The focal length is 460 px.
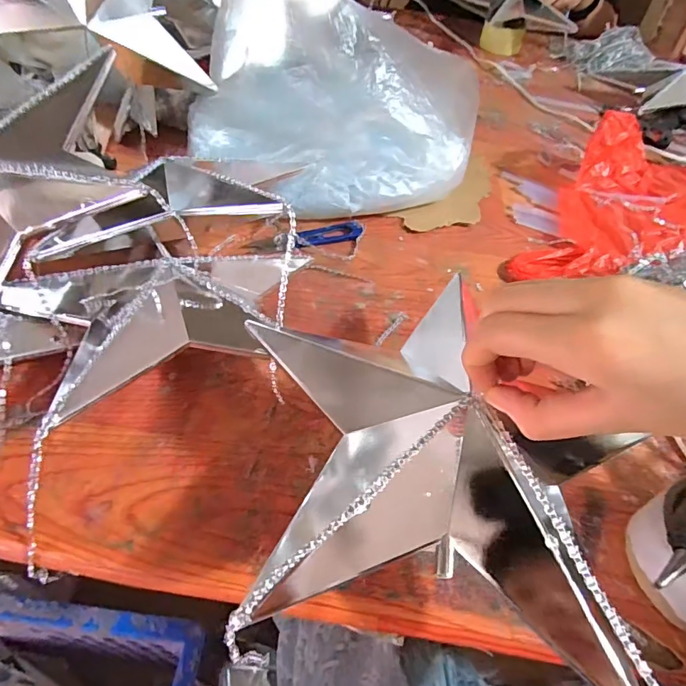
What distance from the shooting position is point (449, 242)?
0.49 metres

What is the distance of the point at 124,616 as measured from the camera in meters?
0.51

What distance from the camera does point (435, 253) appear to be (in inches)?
18.72

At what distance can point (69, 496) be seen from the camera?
0.28m

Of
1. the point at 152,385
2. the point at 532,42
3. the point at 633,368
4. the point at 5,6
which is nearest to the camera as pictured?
the point at 633,368

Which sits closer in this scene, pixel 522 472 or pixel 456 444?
pixel 522 472

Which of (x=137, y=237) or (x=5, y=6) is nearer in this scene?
(x=137, y=237)

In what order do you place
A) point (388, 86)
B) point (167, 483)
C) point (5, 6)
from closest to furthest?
point (167, 483)
point (388, 86)
point (5, 6)

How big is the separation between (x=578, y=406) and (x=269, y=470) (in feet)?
0.64

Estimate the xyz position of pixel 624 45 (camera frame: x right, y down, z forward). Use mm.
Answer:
(560, -592, 910)

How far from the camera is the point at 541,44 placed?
3.294ft

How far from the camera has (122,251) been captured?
0.43 m

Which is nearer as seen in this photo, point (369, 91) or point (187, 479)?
point (187, 479)

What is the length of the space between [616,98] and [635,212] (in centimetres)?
43.1

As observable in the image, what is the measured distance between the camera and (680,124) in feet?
2.59

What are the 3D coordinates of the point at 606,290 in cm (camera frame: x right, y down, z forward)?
(9.1, -1.8, 15.9)

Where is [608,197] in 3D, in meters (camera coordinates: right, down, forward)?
(0.315, -0.173, 0.544)

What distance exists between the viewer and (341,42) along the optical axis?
1.359 ft

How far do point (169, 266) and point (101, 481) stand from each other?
0.15m

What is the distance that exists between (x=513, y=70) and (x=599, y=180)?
45.6 centimetres

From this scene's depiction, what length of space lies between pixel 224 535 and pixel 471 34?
1.14m

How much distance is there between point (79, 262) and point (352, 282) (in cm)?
24.1

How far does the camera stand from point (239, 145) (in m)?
0.47
